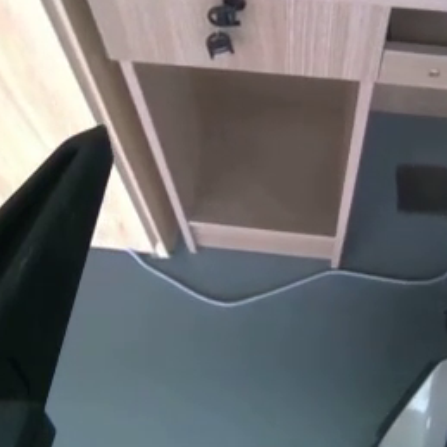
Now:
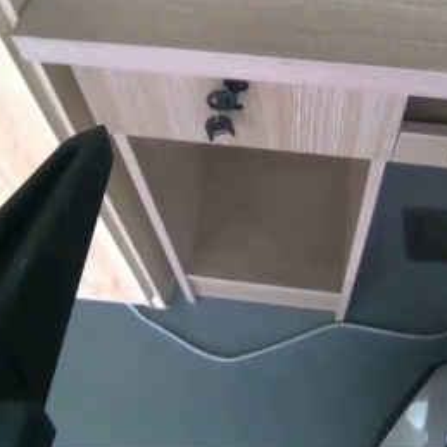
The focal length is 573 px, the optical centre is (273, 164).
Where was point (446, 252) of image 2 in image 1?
[436, 205]
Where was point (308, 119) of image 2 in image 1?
[300, 38]
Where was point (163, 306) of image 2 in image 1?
[166, 255]
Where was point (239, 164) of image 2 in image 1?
[237, 119]
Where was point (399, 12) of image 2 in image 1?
out of view
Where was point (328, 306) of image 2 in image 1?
[324, 253]
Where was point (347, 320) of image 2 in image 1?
[342, 267]
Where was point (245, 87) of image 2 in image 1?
[243, 4]
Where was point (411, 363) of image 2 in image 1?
[403, 306]
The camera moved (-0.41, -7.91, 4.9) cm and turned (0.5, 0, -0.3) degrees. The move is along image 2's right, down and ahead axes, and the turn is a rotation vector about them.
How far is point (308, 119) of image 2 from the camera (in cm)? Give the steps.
In image 1: (300, 38)
Lens distortion: small
Corrected for the turn = (300, 38) rotated by (-0.5, 0, 0.3) degrees = (301, 43)
Shift in y = 43 - 119 = -76 px
Pixels from centre = 43 - 164 = -121 px
Depth = (focal length * move down - pixels from centre * move ahead) / shift = (573 * (-7.91) - (-121) * 4.9) / (-76) = (-4532.43 - (-592.9)) / (-76) = -3939.53 / (-76) = 51.8 cm
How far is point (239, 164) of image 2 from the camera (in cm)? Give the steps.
In image 1: (237, 119)
Lens distortion: small
Corrected for the turn = (237, 119) rotated by (-0.5, 0, 0.3) degrees = (237, 124)
Shift in y = 124 - 164 = -40 px
Pixels from centre = 124 - 164 = -40 px
Depth = (focal length * move down - pixels from centre * move ahead) / shift = (573 * (-7.91) - (-40) * 4.9) / (-40) = (-4532.43 - (-196)) / (-40) = -4336.43 / (-40) = 108.4 cm
